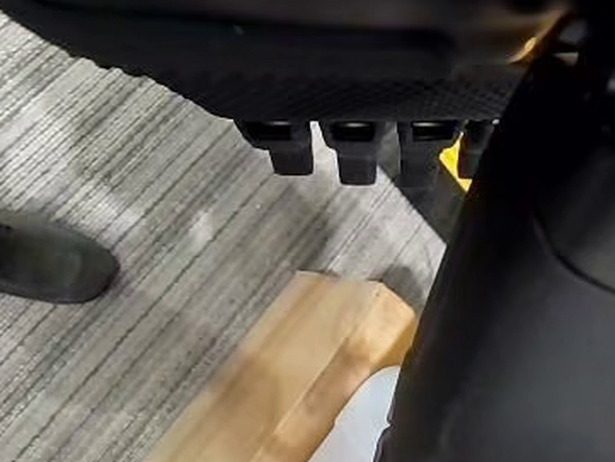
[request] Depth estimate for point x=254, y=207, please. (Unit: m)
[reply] 0.589
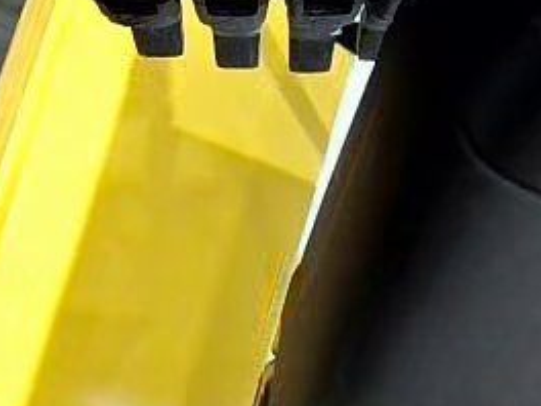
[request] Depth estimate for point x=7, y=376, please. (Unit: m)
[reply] 0.563
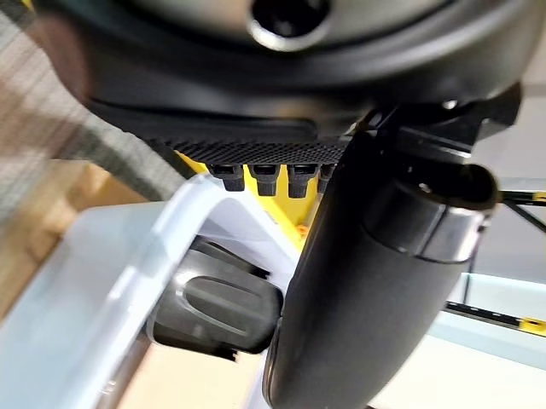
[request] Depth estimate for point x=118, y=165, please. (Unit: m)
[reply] 0.585
